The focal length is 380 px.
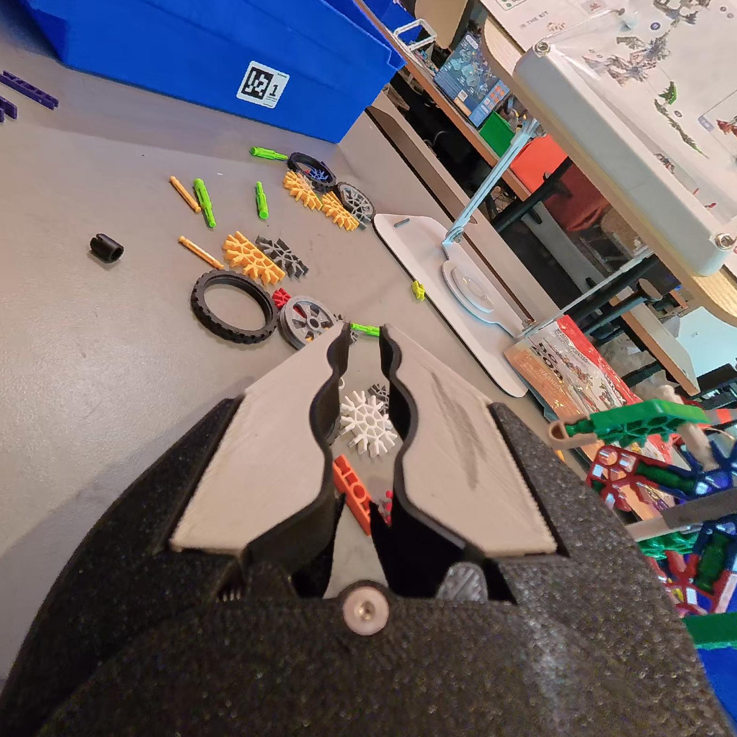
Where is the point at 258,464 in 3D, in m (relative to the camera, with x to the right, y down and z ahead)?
(-0.022, 0.020, 0.078)

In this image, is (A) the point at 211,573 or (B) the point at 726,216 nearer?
(A) the point at 211,573

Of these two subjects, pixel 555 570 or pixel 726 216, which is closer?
pixel 555 570

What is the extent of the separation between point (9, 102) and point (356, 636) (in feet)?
0.87

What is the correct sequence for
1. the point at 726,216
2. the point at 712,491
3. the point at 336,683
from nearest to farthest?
the point at 336,683
the point at 712,491
the point at 726,216

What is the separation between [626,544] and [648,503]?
135 mm

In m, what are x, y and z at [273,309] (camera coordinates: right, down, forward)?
(-0.052, -0.032, 0.209)

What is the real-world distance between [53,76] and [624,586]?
0.33 metres

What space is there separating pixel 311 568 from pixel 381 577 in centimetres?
3.5

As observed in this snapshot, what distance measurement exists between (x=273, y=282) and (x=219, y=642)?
0.671 ft

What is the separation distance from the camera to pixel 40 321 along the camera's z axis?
5.53 inches

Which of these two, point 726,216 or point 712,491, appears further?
point 726,216

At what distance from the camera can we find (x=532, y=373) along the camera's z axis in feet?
1.23

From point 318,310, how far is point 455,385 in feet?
0.48

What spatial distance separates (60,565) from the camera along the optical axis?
108mm

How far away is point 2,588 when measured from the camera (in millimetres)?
99

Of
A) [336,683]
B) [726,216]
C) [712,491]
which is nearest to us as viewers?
[336,683]

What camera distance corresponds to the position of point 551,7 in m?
0.31

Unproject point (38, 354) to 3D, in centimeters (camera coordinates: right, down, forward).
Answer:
(-11.7, -0.5, 13.4)

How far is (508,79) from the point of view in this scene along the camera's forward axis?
31.0cm

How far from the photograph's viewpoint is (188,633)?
0.05 m

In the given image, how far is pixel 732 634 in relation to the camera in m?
0.09

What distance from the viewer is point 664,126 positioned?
272mm
